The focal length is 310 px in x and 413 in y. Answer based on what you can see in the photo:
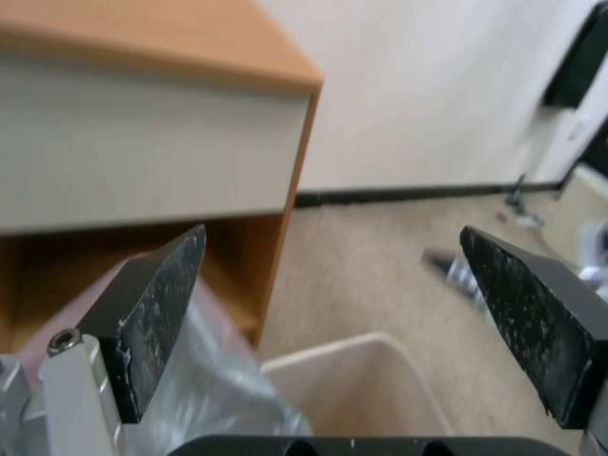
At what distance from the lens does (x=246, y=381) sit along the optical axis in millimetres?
258

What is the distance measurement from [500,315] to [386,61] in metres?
0.91

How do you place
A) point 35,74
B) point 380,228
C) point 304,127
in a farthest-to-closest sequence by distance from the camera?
point 380,228, point 304,127, point 35,74

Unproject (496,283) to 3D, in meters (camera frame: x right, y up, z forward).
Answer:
(0.065, -0.014, 0.104)

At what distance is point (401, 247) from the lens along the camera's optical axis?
1104mm

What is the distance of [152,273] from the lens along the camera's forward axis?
0.299ft

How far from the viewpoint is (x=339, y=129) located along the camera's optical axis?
0.96 m

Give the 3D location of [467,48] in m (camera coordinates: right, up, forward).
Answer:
(0.548, 0.451, 1.038)

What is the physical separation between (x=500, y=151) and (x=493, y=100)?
1.087ft

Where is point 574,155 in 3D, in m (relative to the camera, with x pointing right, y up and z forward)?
(1.773, 0.352, 2.018)

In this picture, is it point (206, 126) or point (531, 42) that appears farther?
point (531, 42)

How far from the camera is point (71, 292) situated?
0.53 m

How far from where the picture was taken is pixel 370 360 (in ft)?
1.37

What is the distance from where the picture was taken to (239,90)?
35.4 cm

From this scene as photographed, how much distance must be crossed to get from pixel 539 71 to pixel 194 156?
1.54 meters

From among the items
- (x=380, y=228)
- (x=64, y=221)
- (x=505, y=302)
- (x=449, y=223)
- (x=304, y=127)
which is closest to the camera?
(x=505, y=302)

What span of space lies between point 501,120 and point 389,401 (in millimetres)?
1346

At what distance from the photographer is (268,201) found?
1.528ft

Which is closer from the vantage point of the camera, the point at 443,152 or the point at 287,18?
the point at 287,18

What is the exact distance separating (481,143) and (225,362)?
4.835 ft

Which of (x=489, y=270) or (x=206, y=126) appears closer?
(x=489, y=270)

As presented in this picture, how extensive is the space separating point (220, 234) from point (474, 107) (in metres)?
1.08

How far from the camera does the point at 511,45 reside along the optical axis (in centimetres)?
114.1
